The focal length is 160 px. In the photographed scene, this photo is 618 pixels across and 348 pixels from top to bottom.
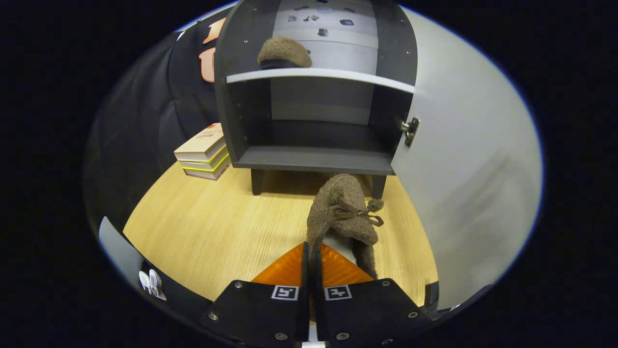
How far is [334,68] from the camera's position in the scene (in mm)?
376

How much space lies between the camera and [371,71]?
0.366 m

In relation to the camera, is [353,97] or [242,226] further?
[353,97]

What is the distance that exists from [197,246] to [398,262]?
42.4 centimetres

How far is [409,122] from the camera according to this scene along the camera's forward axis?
0.718 ft

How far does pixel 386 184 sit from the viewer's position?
40.5 cm

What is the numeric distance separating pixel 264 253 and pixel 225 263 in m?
0.089

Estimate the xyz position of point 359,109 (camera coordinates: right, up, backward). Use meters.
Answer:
(0.146, 0.255, -0.435)

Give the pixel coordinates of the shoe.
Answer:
[345, 217]

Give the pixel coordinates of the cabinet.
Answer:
[319,159]

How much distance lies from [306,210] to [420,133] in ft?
0.920

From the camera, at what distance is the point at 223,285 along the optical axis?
19.4cm

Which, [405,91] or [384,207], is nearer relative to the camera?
[405,91]

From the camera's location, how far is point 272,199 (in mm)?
355

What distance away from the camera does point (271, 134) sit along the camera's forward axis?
377 mm

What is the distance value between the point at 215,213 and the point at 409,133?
17.52 inches

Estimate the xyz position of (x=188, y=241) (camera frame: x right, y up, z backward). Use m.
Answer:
(-0.283, -0.160, -0.247)

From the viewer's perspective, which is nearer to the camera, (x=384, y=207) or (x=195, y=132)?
(x=384, y=207)

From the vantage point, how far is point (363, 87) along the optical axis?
383 mm
